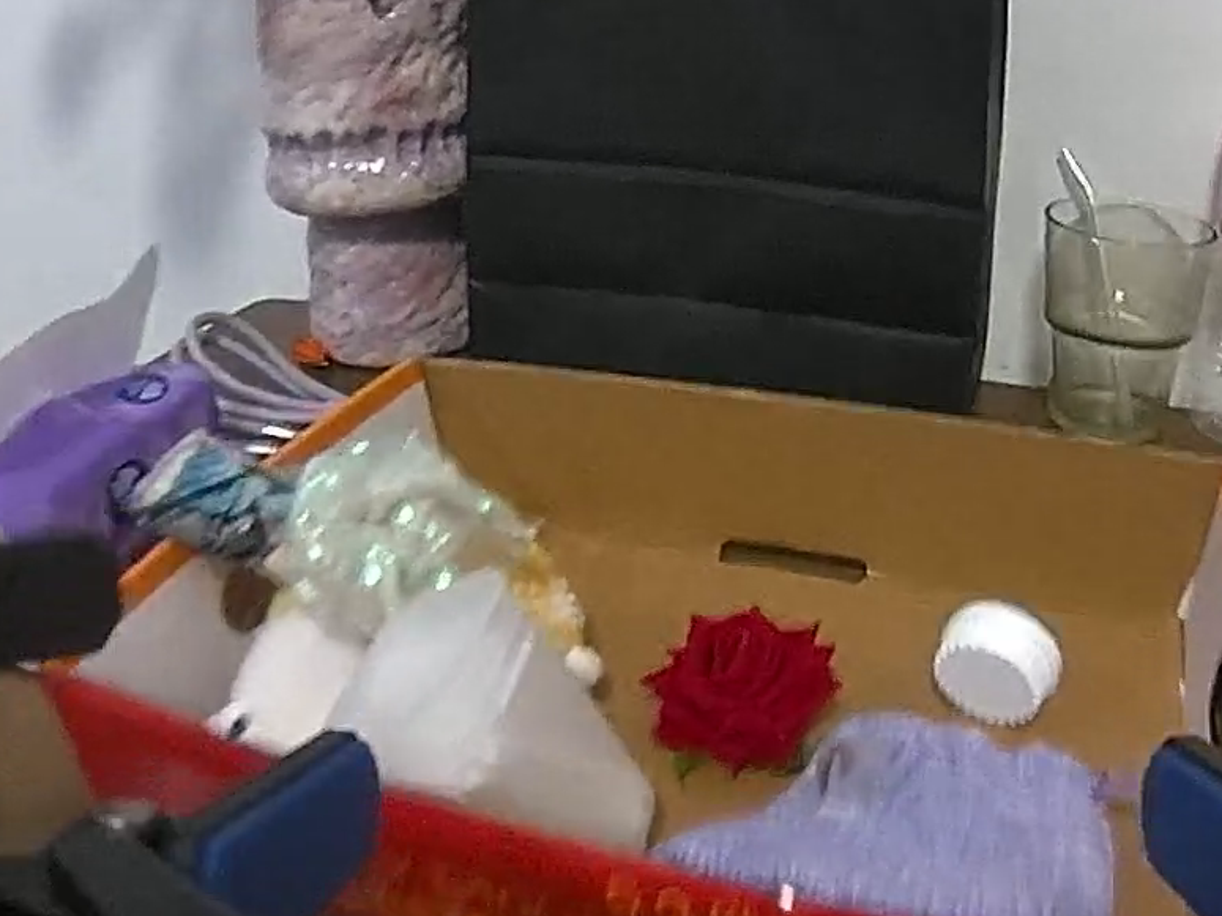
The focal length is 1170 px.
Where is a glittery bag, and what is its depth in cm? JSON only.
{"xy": [399, 536], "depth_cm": 30.8}
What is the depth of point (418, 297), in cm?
63.0
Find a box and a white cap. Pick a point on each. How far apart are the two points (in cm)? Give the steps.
Box: at (839, 464), depth ~ 44.6 cm
White cap: at (995, 661), depth ~ 36.6 cm
Difference across the image ~ 7.8 cm
Depth difference = 44.6 - 36.6 = 8.0 cm
Distance = sqrt(difference across the image**2 + depth difference**2) = sqrt(7.8**2 + 8.0**2) = 11.2 cm
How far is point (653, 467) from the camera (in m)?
0.468
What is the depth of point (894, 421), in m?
0.431
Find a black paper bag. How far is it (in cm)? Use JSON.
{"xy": [738, 54], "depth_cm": 50.2}
